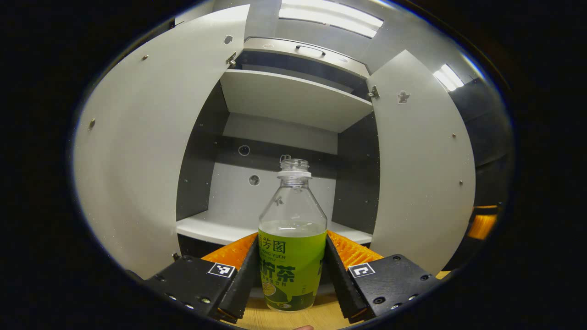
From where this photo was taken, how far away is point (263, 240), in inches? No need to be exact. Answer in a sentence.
Looking through the camera, point (263, 240) is about 4 inches away.
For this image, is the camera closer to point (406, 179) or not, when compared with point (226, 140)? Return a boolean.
True
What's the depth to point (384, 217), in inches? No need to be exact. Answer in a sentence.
Point (384, 217) has a depth from the camera of 11 inches.
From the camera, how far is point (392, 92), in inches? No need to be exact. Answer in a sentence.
The image puts point (392, 92) at a depth of 11 inches.
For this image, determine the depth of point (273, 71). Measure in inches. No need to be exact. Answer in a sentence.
The range from the camera to point (273, 71) is 17 inches.
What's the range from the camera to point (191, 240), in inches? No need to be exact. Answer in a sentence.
In camera coordinates, point (191, 240) has a depth of 10 inches.
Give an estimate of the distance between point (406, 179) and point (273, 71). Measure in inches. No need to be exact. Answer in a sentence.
Going straight from point (406, 179) to point (273, 71) covers 22 inches.
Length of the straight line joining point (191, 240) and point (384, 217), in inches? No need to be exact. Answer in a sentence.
The distance separating point (191, 240) and point (384, 217) is roughly 19 inches.
